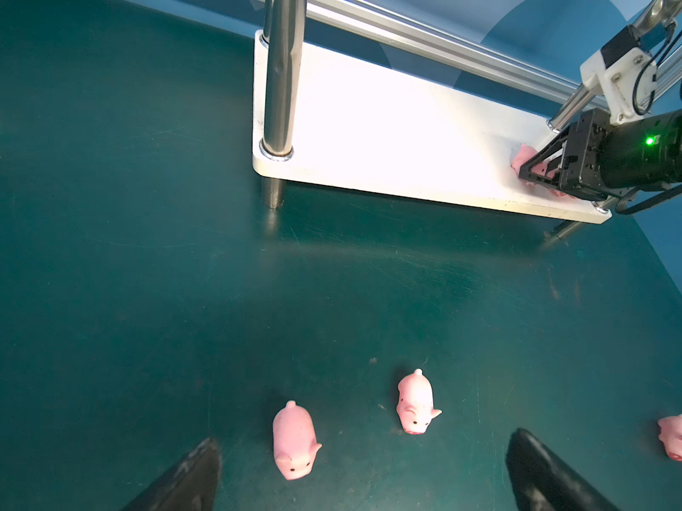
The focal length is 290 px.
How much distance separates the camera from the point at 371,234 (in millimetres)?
338

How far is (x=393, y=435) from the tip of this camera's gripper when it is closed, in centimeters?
17.9

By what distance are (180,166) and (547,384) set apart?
0.458 metres

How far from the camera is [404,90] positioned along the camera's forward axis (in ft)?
1.260

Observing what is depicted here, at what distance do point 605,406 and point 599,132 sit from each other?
294 millimetres

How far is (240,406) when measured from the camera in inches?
8.73

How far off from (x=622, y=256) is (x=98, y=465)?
73.2 centimetres

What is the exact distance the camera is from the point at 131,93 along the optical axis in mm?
340

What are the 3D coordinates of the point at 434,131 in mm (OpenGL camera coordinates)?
(118, 141, -359)

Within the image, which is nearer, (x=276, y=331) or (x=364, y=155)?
(x=276, y=331)

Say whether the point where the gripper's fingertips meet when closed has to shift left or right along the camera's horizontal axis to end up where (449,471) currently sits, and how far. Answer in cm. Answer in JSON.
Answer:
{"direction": "right", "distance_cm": 9.0}

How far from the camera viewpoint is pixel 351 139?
30.6cm

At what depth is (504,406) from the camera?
0.912 feet

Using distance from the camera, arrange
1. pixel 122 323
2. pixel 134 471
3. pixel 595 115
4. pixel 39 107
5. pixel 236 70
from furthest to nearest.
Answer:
1. pixel 236 70
2. pixel 39 107
3. pixel 595 115
4. pixel 122 323
5. pixel 134 471

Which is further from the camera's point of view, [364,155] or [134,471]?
[364,155]

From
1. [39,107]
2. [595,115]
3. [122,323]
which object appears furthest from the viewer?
[39,107]

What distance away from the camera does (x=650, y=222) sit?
0.535m

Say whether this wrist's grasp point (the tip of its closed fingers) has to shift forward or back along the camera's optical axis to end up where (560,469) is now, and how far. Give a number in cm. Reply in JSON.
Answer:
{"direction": "back", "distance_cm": 2.3}

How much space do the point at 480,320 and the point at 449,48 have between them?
15.13 inches

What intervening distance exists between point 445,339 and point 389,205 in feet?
0.552

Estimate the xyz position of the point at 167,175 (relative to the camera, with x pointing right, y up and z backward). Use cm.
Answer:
(-16.9, 7.2, -30.3)

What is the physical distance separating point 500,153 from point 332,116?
232 millimetres

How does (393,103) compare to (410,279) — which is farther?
(393,103)

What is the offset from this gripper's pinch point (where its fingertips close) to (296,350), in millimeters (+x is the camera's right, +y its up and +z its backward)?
(-45, -22, -163)

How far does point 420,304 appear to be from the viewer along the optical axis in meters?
0.310

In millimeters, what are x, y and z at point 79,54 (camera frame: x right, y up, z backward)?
(-274, 198, -345)

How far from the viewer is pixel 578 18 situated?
18.50 inches
